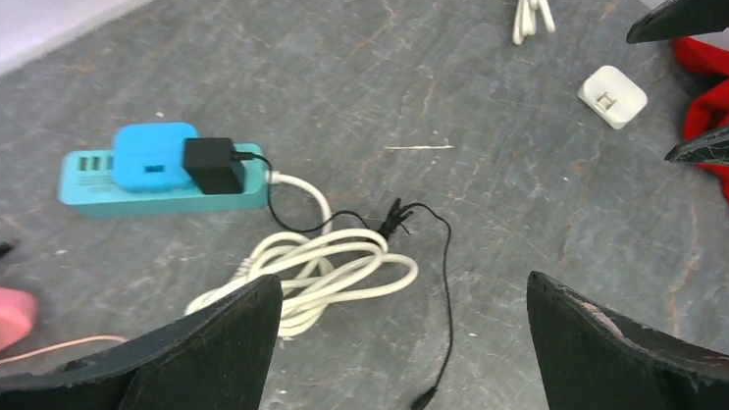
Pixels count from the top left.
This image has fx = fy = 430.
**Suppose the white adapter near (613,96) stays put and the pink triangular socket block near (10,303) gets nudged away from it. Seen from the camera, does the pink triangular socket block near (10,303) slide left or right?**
Left

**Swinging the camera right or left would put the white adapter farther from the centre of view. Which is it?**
Left

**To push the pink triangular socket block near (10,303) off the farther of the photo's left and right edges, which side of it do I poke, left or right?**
Left

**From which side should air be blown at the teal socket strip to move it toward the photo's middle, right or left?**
Left

